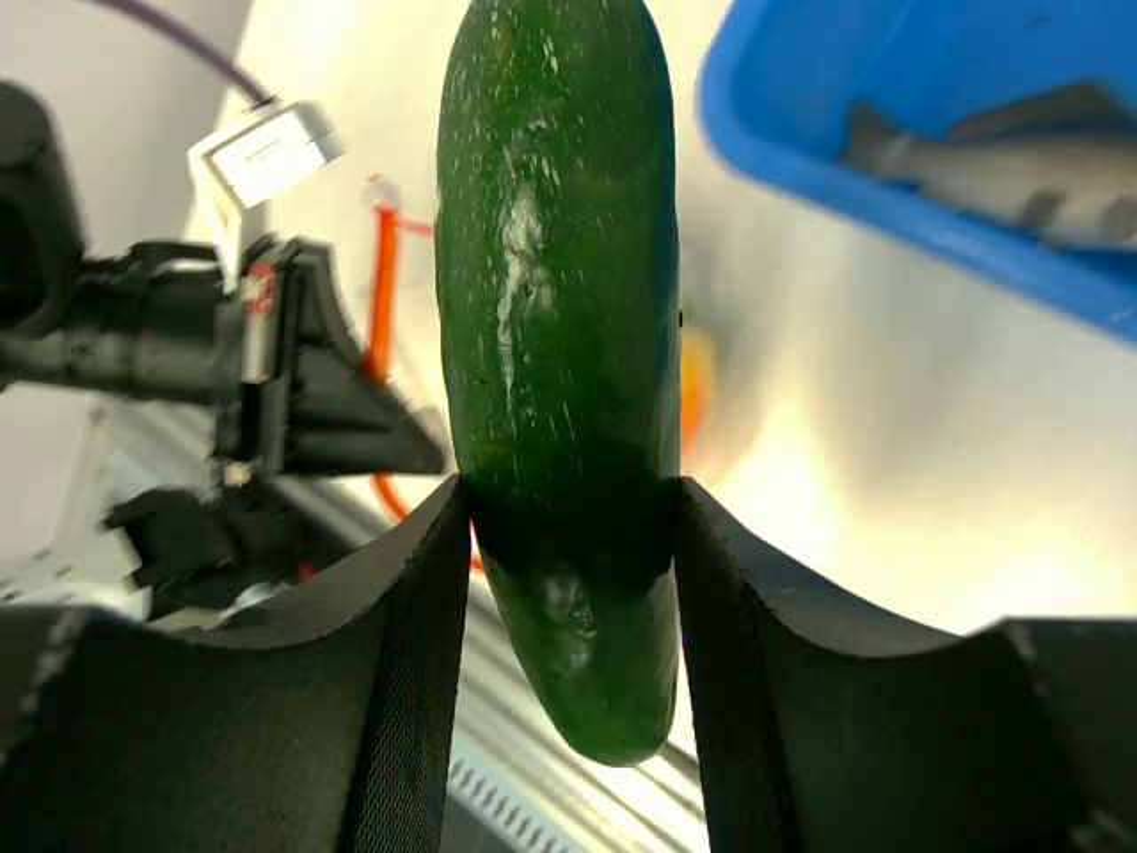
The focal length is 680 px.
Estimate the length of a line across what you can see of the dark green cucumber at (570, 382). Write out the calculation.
Real size ≈ 4.4 cm
Endpoints: (446, 384), (677, 381)
Apparent size = √((677 - 446)² + (384 - 381)²) = 231 px
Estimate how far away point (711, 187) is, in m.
0.431
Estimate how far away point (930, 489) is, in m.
0.387
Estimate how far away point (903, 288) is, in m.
0.388
